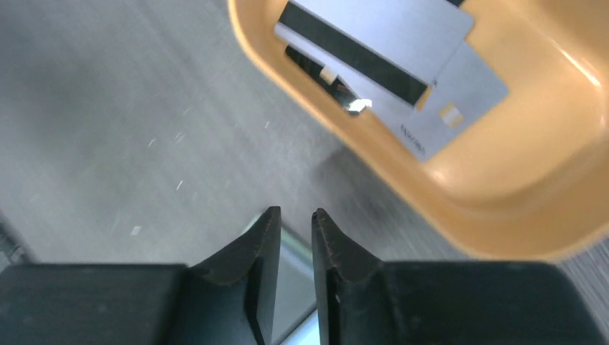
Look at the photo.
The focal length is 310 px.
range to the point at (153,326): 4.1 centimetres
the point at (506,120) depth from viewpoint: 15.6 centimetres
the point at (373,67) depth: 15.9 centimetres
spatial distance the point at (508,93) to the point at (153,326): 17.6 centimetres
